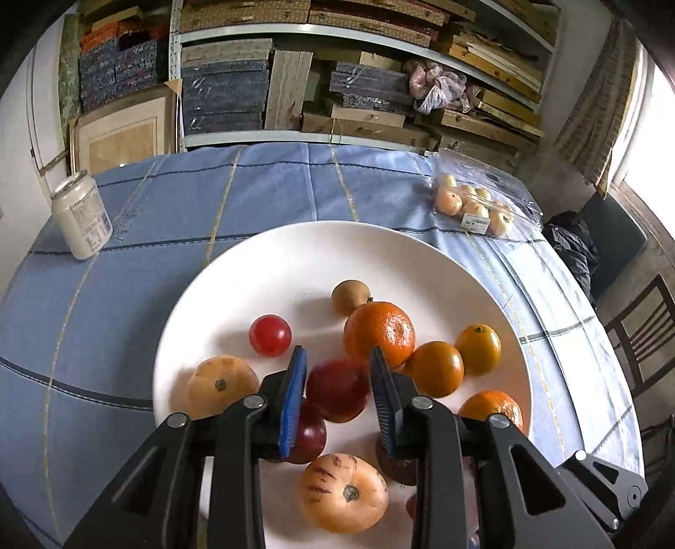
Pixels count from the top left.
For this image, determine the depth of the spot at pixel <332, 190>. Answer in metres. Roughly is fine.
0.33

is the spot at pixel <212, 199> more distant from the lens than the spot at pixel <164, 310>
yes

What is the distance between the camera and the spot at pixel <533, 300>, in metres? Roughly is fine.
0.26

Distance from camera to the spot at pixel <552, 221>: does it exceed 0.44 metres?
yes

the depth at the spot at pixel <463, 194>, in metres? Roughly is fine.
0.34

